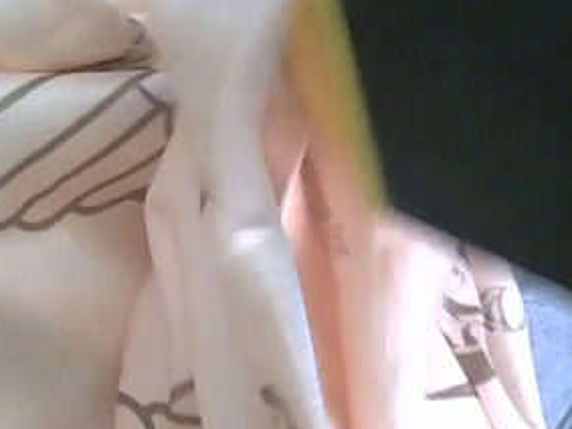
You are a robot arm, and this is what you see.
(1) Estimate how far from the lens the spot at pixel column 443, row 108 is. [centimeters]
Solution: 9.1 cm.
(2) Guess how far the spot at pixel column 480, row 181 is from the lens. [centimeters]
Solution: 9.3 cm.
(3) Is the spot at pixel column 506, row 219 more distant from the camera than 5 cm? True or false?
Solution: True.
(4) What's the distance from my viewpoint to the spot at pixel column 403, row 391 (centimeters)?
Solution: 16.0 cm.
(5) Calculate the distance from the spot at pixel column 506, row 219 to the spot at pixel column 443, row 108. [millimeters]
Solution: 15 mm.
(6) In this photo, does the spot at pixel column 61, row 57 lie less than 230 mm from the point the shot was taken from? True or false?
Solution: True.
